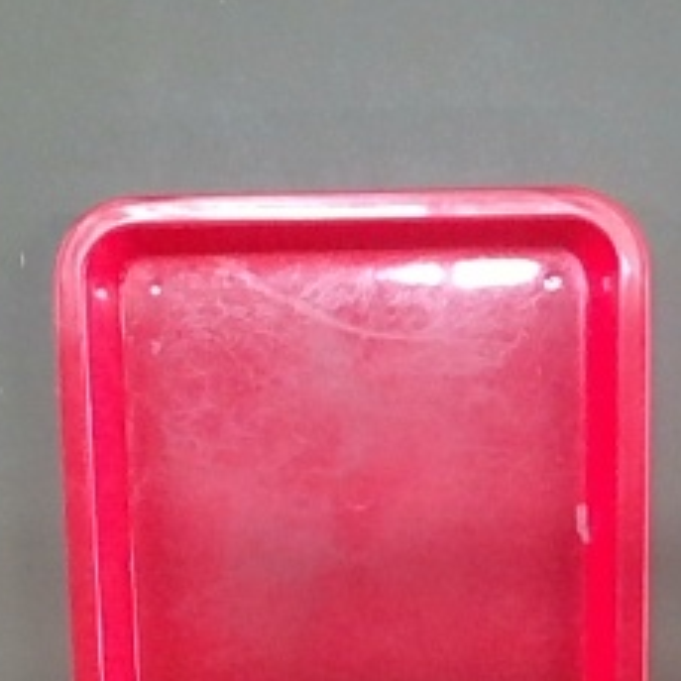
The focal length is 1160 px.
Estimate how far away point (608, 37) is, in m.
0.52
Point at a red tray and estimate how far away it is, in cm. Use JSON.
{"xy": [355, 417], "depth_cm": 54.6}
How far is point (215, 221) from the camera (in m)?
0.52
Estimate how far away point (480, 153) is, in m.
0.53
